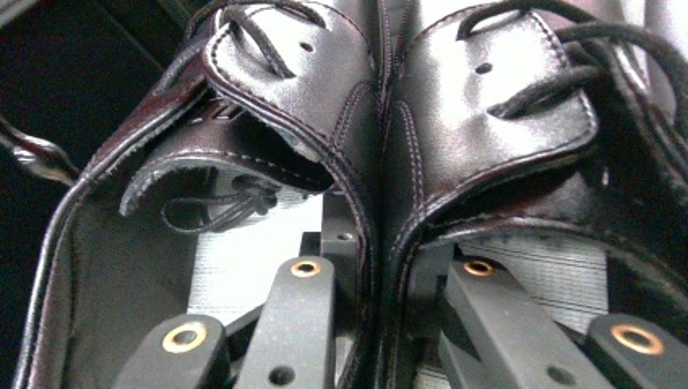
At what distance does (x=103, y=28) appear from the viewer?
3.234 feet

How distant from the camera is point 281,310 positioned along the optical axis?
0.064 meters

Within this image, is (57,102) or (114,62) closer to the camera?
(57,102)

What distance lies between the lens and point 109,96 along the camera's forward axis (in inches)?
41.47

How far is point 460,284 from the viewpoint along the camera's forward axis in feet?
0.236

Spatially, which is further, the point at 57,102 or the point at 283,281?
the point at 57,102

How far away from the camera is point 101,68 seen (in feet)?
3.314

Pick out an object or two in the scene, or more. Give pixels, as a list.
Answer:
- black shoes [382,162]

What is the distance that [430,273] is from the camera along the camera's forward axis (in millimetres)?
81

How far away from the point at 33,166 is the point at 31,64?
0.997 meters

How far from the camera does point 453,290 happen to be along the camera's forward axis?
7.4 centimetres

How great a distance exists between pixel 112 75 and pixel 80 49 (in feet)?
0.346

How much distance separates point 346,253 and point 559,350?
0.147ft

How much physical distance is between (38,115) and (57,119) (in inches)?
1.69

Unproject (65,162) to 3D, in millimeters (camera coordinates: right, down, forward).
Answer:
(-131, -15, 165)

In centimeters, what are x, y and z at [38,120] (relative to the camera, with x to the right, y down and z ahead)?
(-78.7, -19.0, 90.3)

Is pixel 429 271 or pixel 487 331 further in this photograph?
pixel 429 271

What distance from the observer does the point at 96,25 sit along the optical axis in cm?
96.9
